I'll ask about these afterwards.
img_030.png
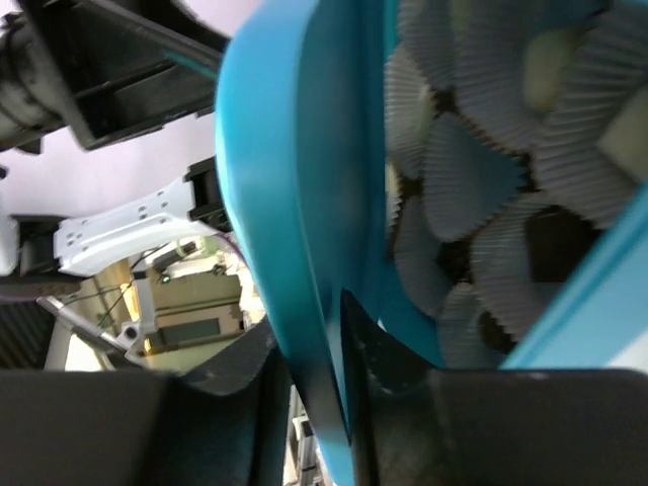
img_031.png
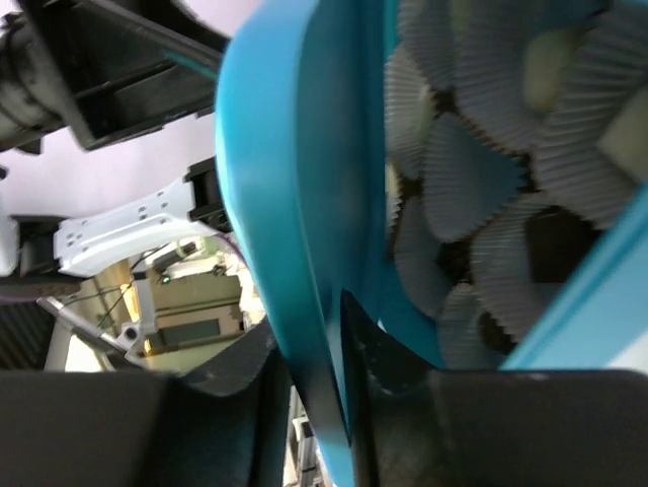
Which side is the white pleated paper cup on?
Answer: right
